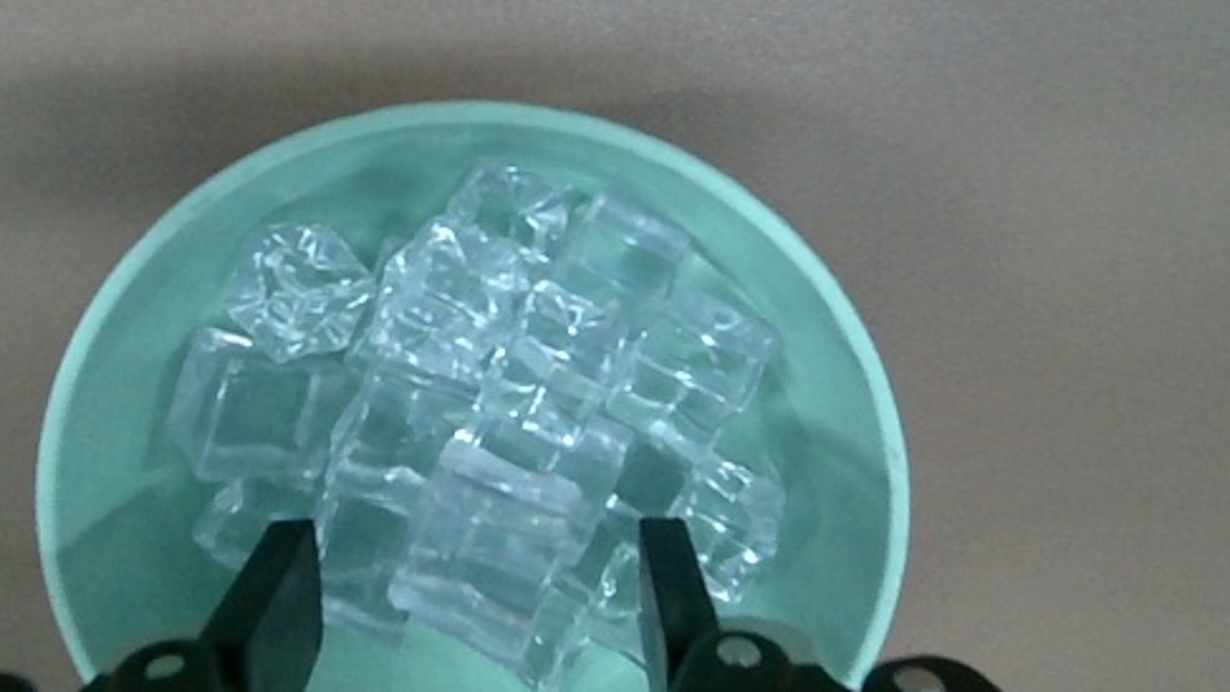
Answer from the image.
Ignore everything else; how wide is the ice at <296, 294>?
Roughly 24 mm

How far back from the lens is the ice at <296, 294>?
Roughly 170 mm

